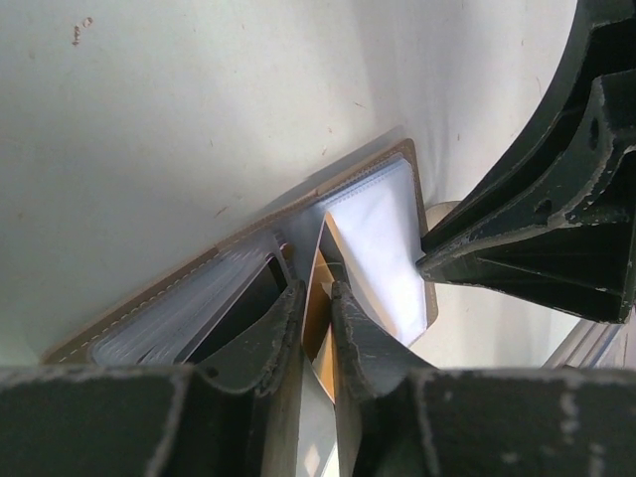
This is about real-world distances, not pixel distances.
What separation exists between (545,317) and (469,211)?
9.21 inches

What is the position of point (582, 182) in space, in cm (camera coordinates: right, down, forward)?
(6.7, -1.4, 10.7)

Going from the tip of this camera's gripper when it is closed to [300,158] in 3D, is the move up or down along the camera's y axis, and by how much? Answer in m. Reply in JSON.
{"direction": "up", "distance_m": 0.048}

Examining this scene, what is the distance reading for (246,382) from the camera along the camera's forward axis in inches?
2.69

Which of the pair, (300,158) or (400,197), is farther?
(400,197)

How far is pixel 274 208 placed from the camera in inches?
6.08

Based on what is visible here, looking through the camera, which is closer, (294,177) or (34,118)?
(34,118)

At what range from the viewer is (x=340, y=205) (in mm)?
168

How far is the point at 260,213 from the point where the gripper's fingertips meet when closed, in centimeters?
3.3

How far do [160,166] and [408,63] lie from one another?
0.123m

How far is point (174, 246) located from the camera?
5.19 inches

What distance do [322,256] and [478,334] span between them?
16.6 centimetres

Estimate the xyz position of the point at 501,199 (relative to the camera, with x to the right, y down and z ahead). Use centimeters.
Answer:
(7.1, -1.5, 16.3)

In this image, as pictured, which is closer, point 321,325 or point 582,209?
point 582,209

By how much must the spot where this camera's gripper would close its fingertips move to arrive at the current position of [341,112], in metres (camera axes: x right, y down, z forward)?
(0.010, -0.068, 0.019)

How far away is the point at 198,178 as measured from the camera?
133 mm

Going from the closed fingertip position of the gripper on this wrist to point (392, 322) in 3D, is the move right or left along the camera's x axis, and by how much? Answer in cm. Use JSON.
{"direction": "right", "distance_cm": 3.6}

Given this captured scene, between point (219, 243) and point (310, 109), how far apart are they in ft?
0.197

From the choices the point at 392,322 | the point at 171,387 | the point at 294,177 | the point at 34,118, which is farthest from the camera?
the point at 392,322

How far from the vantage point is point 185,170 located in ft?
0.428

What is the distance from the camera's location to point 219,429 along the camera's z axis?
0.044 metres

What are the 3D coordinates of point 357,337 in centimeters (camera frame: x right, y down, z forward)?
(0.9, 2.2, 9.4)

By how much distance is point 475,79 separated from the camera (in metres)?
0.228

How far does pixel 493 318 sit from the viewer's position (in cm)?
28.9

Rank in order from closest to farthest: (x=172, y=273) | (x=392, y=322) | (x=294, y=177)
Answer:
(x=172, y=273) → (x=294, y=177) → (x=392, y=322)

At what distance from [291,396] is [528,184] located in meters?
0.114

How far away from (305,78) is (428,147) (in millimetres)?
82
